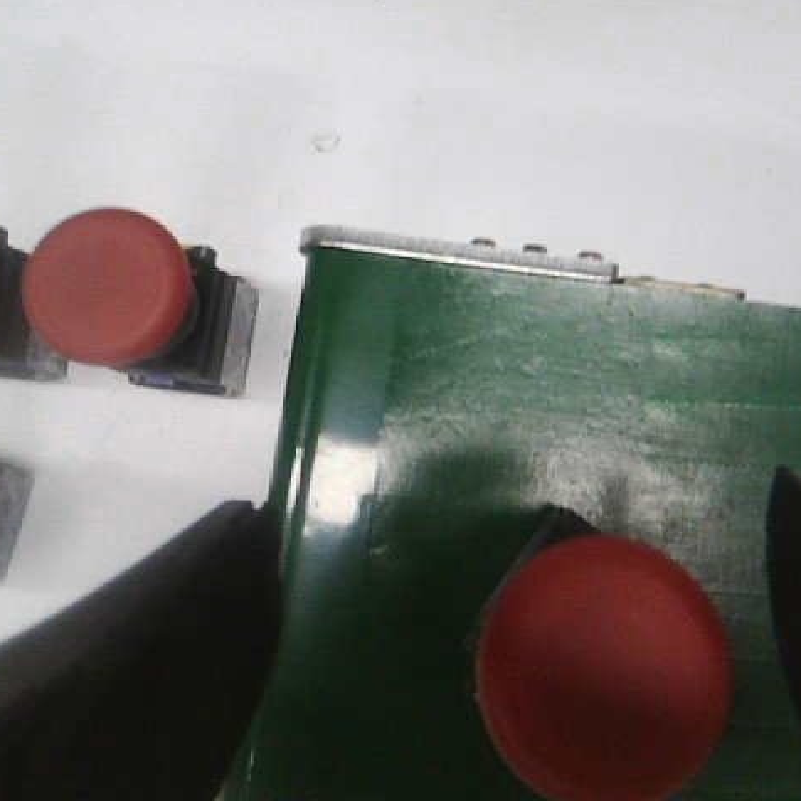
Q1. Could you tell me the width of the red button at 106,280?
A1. ~3.9 centimeters

